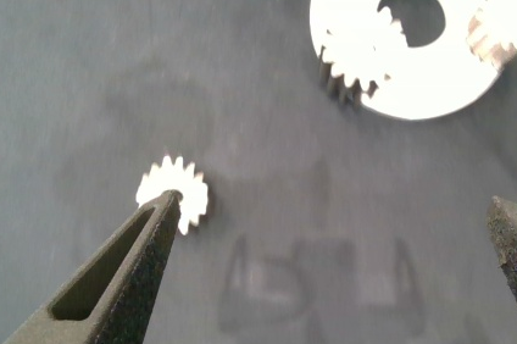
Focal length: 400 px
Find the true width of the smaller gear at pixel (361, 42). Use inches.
2.3 in
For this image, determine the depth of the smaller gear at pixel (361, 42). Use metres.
0.251 m
